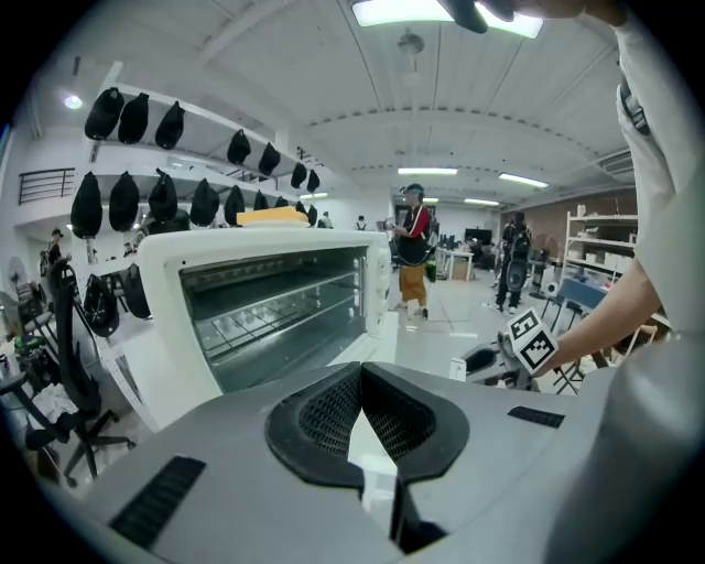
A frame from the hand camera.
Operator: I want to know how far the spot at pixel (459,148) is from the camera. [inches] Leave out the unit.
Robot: 96.3
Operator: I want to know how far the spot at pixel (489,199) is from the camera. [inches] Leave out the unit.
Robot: 164.4
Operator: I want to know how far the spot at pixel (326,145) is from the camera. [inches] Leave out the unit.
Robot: 109.3
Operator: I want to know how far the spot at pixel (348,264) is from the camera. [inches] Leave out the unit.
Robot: 15.5
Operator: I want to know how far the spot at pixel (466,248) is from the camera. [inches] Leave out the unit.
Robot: 168.3
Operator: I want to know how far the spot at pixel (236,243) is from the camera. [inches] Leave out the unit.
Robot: 5.0
